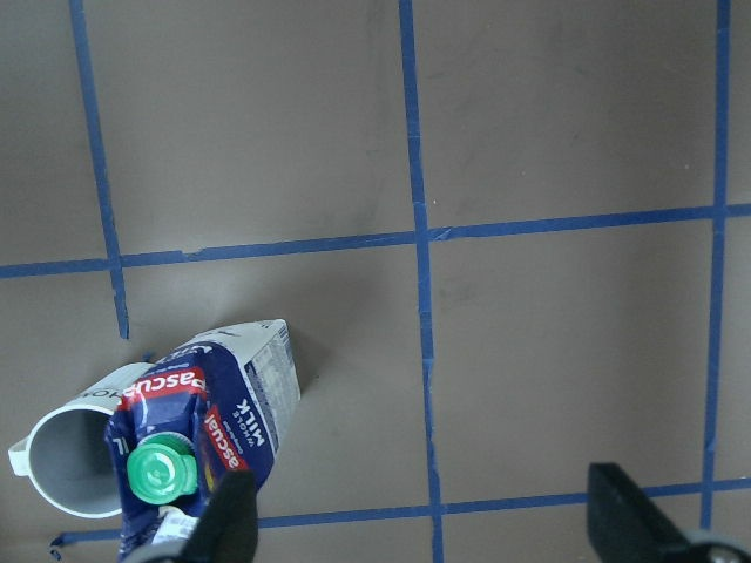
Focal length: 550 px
the milk located at x=205, y=424 left-right relation to gripper ... Left.
forward fingertip travel left to the milk located at x=205, y=424 ... 11.1 centimetres.
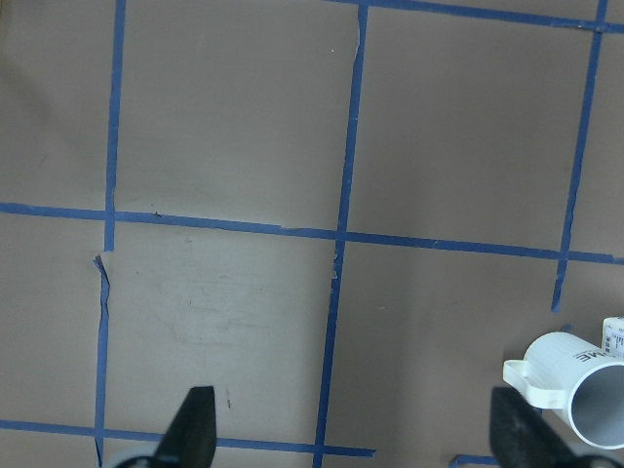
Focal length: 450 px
the cup located at x=584, y=400 left-right relation to gripper ... Right.
forward fingertip travel left to the cup located at x=584, y=400 ... 29.4 centimetres.
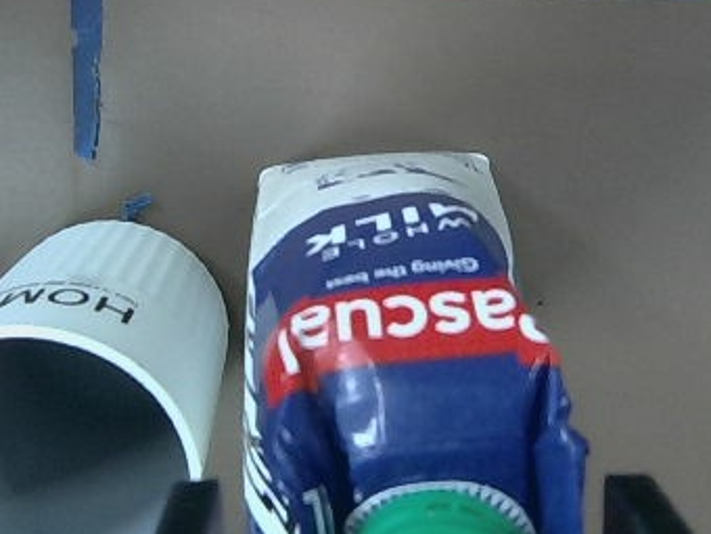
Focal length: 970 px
the cup left-right relation to gripper ... Left.
forward fingertip travel left to the cup ... 16.8 centimetres.
